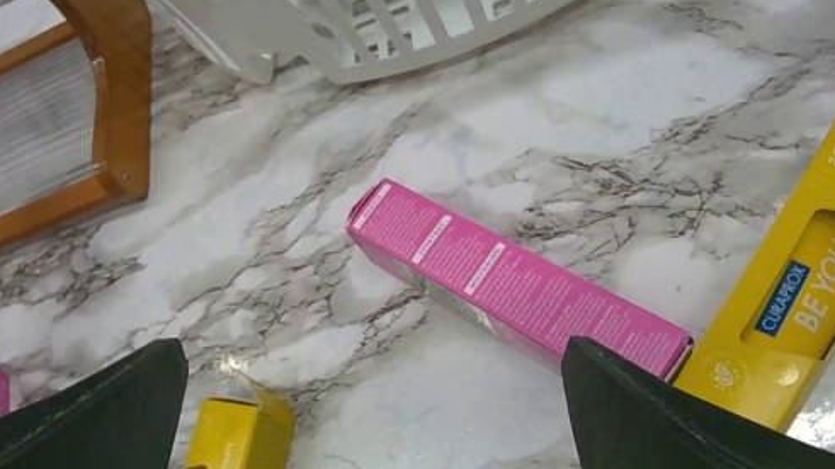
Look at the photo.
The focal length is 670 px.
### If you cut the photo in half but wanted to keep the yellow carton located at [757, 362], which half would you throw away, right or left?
Left.

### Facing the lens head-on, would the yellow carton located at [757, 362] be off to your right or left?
Left.

